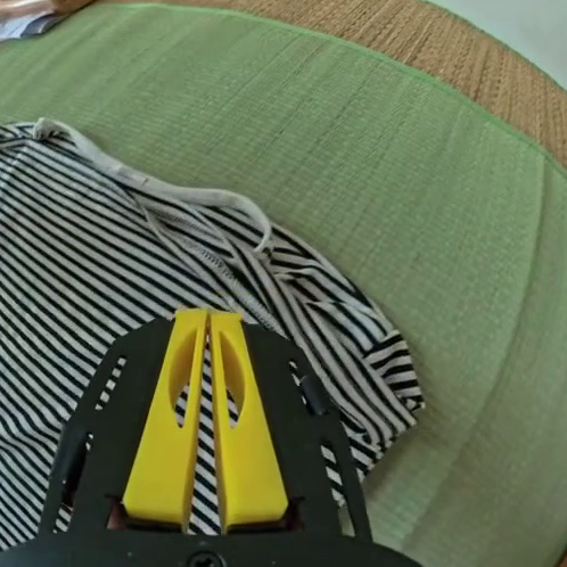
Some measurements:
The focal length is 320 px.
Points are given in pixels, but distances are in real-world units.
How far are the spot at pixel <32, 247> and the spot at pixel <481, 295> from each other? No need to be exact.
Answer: Approx. 355 mm
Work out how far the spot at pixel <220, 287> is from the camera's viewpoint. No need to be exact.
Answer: Approx. 204 mm
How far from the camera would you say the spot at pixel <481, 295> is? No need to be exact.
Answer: Approx. 216 mm
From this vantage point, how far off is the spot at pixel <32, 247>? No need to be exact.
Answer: Approx. 213 mm
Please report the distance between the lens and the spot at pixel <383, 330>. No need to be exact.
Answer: Approx. 197 mm
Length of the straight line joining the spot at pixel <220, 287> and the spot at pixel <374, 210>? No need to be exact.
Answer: Approx. 127 mm
